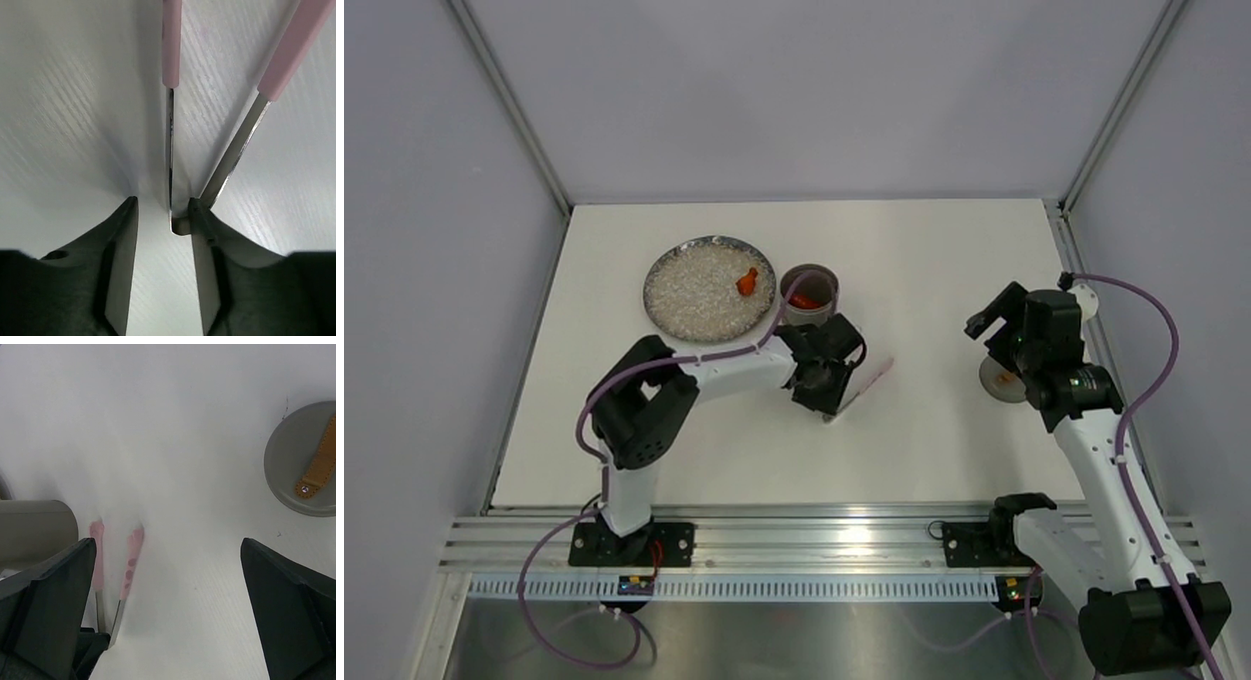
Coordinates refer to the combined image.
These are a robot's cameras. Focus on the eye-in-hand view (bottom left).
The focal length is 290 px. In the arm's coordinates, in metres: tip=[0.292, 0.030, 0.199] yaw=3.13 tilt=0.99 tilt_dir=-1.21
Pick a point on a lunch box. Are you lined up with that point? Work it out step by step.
Lunch box: pixel (22, 527)
Going straight down, the gripper lands at: (252, 528)
Error right in the image: about -0.263 m
Error up in the image: about 0.003 m
Image right, in the arm's axes = (cos(yaw), sin(yaw)) = (cos(3.13), sin(3.13)) = (-1.000, 0.012)
Image up, in the arm's axes = (-sin(yaw), cos(yaw)) = (-0.012, -1.000)
Move = error right * image right + error up * image up = -0.263 * (-1.000, 0.012) + 0.003 * (-0.012, -1.000) = (0.263, -0.006) m
Goal = tip + move = (0.292, 0.030) + (0.263, -0.006) = (0.555, 0.024) m
Length of the move = sqrt(0.263^2 + (-0.006)^2) = 0.263 m
Lined up (within 0.02 m)? 0.263 >= 0.02, so no
